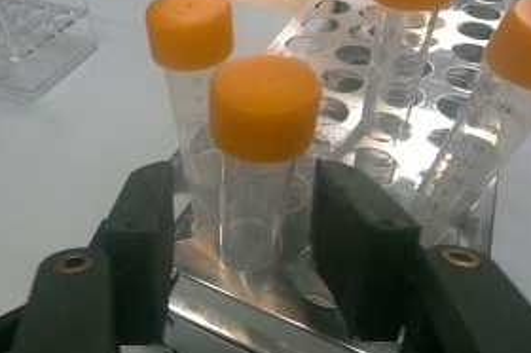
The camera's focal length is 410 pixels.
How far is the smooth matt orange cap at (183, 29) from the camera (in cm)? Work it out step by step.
Real span ≈ 2.0 cm
Endpoints: (148, 29), (232, 29)
Span in the image = 232 − 148 = 84 px
Depth = focal length × real span / span in the image = 410 × 2.0 / 84 = 9.8 cm
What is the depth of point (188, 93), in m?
0.105
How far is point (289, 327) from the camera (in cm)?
10.4
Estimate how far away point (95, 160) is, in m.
0.252
